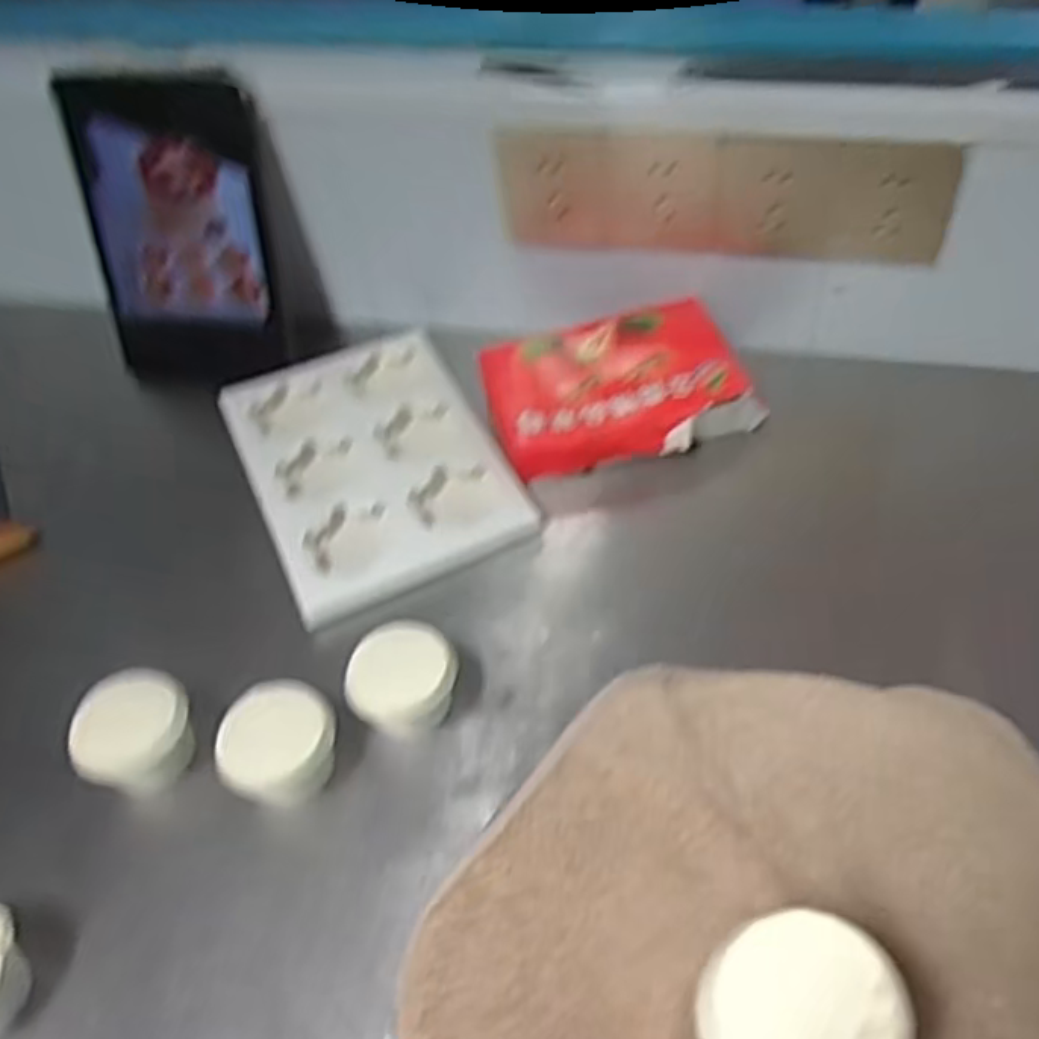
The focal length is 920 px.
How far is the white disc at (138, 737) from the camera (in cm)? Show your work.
Endpoints: (66, 739), (194, 739)
Physical size ≈ 7.8 cm
Apparent size = 194 − 66 = 128 px
Depth = focal length × physical size / apparent size = 920 × 7.8 / 128 = 56.1 cm
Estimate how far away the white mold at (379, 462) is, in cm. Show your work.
Endpoints: (260, 512), (486, 426)
Physical size ≈ 18.8 cm
Apparent size = √((486 − 260)² + (512 − 426)²) = 242 px
Depth = focal length × physical size / apparent size = 920 × 18.8 / 242 = 71.5 cm
